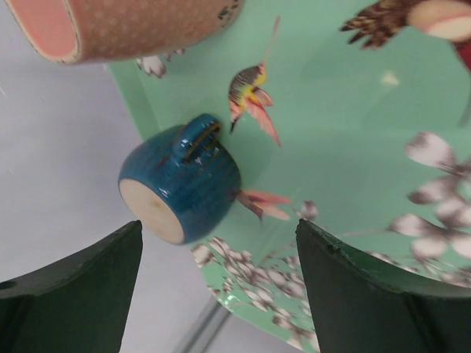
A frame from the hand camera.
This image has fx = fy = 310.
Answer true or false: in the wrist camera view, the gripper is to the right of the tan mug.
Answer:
True
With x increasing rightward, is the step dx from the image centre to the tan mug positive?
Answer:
No
